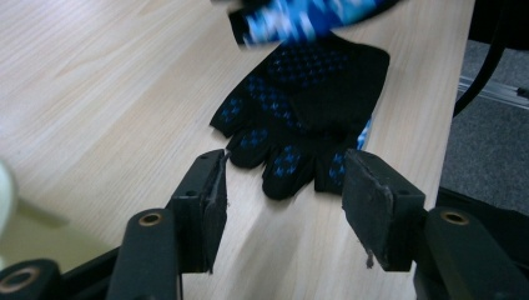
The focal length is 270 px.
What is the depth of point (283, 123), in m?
0.163
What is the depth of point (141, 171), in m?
0.155
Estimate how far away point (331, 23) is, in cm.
12.3
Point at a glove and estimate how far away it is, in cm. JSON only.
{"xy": [300, 151], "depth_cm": 15.1}
